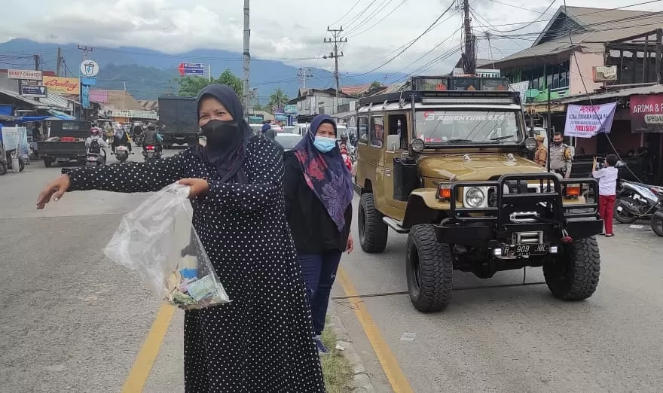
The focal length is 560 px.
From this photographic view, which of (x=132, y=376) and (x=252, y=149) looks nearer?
(x=252, y=149)

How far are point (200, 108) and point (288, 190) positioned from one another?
1609 mm

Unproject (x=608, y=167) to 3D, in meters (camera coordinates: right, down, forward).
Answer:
(4.85, -0.51, 9.88)

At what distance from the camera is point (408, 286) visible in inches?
227

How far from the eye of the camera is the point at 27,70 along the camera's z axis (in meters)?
39.9

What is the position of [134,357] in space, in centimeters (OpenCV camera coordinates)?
(-151, 123, 433)

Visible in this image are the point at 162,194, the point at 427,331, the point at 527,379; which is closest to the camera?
the point at 162,194

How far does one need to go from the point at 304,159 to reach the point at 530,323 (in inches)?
105

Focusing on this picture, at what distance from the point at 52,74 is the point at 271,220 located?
6092cm

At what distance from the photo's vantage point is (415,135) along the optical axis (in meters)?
6.59

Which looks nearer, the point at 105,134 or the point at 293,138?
the point at 293,138

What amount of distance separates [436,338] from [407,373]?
0.80m

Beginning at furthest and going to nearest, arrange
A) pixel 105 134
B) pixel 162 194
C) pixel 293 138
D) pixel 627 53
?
pixel 105 134, pixel 627 53, pixel 293 138, pixel 162 194

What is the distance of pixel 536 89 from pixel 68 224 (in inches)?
806

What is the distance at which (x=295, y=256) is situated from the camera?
2.61 metres

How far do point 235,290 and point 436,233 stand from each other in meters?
2.96

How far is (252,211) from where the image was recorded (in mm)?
2455

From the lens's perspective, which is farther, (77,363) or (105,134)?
(105,134)

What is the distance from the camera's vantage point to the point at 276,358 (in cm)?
262

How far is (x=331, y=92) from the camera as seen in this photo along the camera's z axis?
68000 mm

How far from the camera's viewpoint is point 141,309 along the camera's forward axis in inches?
219

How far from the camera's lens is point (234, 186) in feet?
7.71

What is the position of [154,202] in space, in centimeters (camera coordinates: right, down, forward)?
(-74, 2, 237)
